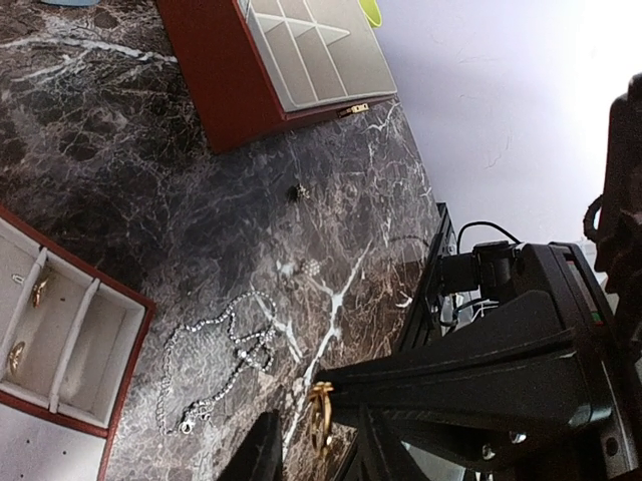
Which is closest to the camera between the point at (473, 161) and the point at (273, 228)?
A: the point at (273, 228)
B: the point at (473, 161)
A
Taking depth into account, what's the distance between the point at (277, 111) and the point at (230, 63)?
A: 4 centimeters
B: 2 centimeters
A
What's the depth to the point at (542, 236)?
A: 63 centimeters
B: 90 centimeters
C: 44 centimeters
A
Looking at this photo, what's the depth of the point at (267, 268)?
A: 23 centimeters
B: 103 centimeters
C: 62 centimeters
D: 38 centimeters
A
